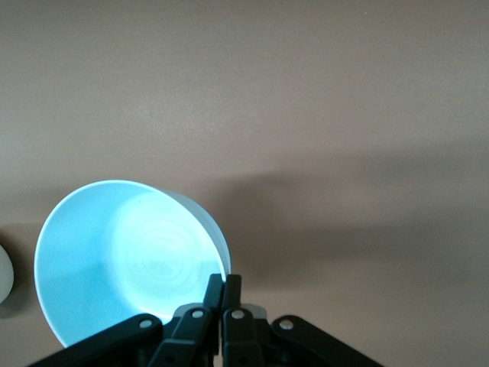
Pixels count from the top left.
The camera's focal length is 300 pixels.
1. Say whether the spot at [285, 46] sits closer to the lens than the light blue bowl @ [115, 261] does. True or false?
false
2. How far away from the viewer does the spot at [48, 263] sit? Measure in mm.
167 millimetres
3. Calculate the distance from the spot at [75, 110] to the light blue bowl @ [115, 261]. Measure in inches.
7.8 inches
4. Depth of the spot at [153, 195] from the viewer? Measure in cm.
18.9 centimetres
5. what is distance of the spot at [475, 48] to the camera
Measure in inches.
9.9 inches
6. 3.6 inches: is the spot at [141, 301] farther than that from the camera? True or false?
true
